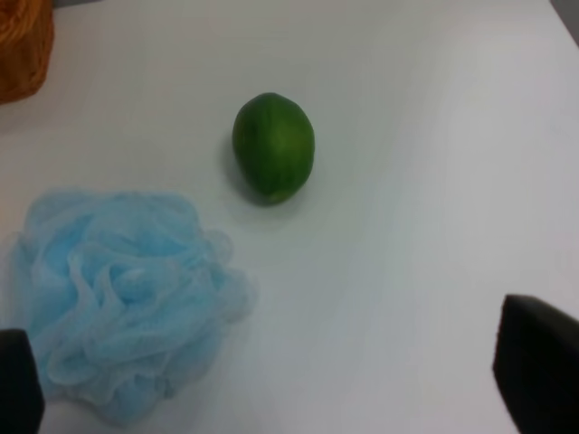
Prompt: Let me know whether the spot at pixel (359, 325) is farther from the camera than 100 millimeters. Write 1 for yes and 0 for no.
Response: 1

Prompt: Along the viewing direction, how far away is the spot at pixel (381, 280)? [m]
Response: 0.328 meters or so.

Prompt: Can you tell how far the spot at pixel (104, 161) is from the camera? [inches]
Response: Depth: 14.0 inches.

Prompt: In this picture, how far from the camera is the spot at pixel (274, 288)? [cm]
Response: 31.8 centimeters.

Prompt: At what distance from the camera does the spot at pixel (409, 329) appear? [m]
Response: Roughly 0.313 meters from the viewpoint.

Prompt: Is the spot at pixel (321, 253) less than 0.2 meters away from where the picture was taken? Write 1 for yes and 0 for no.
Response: 0

